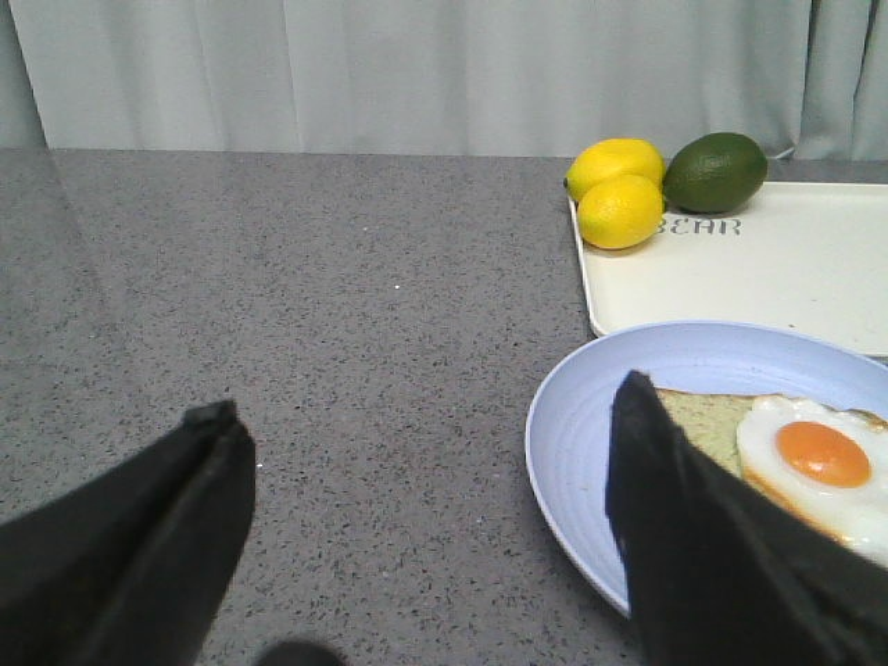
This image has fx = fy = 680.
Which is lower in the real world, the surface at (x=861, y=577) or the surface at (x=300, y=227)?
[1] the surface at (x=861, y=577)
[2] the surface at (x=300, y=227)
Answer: 2
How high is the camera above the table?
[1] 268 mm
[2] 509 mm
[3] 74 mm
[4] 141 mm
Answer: 1
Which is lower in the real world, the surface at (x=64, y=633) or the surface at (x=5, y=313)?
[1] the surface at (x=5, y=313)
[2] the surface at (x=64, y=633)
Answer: 1
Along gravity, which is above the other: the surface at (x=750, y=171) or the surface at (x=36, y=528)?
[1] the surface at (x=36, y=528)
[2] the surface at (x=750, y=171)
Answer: 1
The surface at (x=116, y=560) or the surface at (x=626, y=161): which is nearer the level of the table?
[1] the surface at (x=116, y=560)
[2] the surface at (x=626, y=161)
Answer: 2
